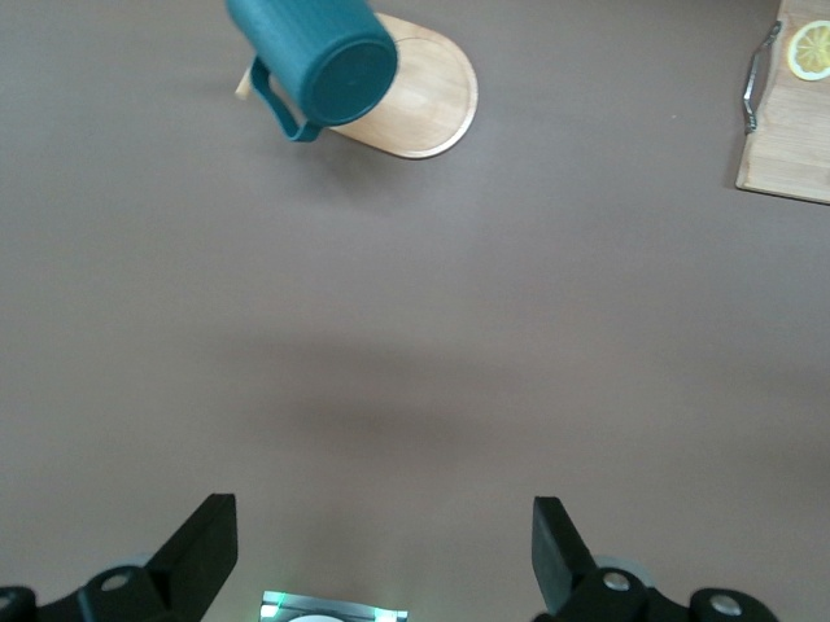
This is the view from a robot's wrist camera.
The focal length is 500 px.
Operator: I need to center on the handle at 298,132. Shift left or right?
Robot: left
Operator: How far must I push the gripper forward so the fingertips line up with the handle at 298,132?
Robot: 27.2 cm
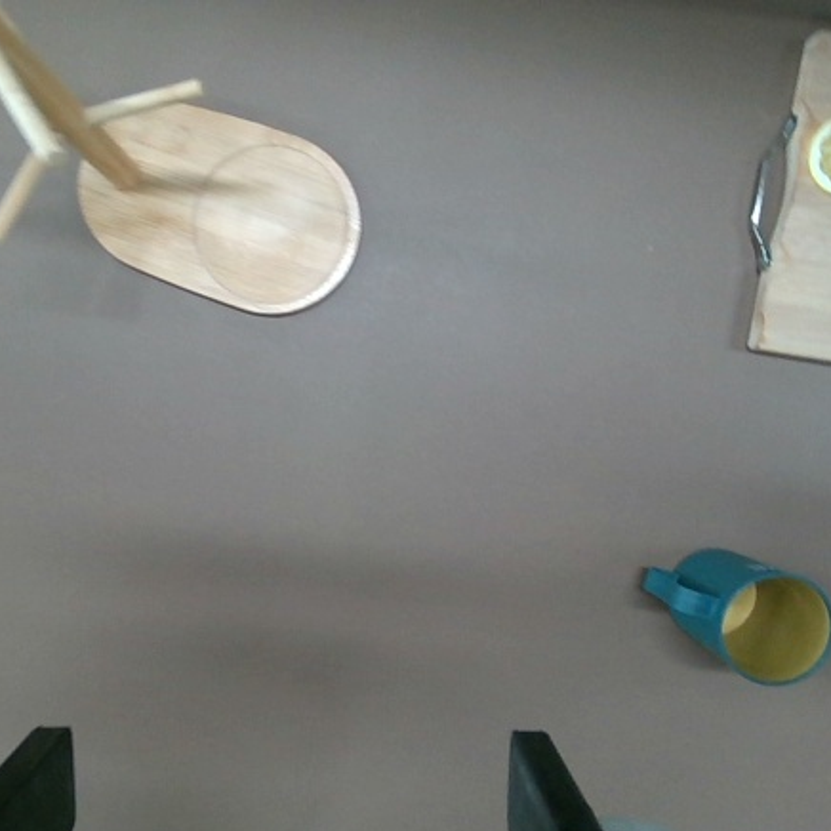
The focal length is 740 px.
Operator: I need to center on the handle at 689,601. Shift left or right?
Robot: right
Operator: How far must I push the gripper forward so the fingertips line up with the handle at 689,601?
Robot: 35.4 cm
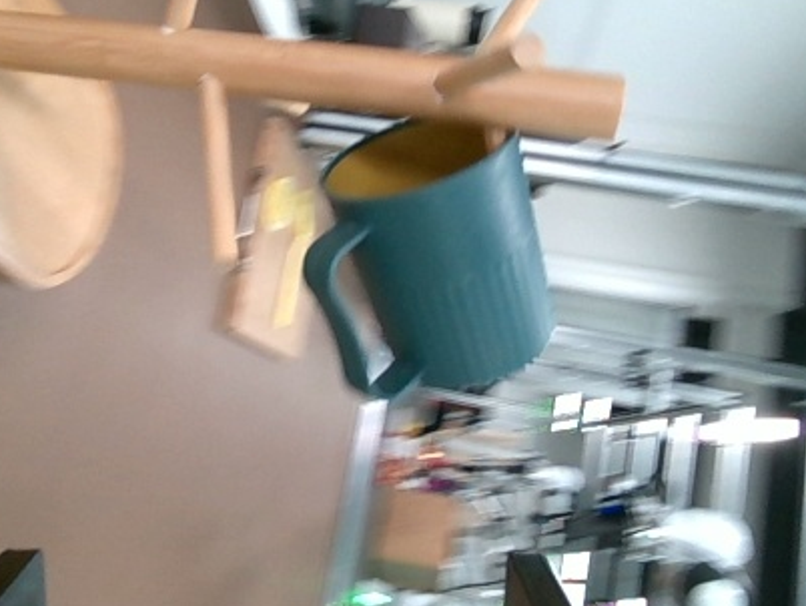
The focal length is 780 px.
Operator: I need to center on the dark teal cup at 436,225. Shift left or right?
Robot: right
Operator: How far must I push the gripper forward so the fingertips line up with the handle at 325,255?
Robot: 13.4 cm
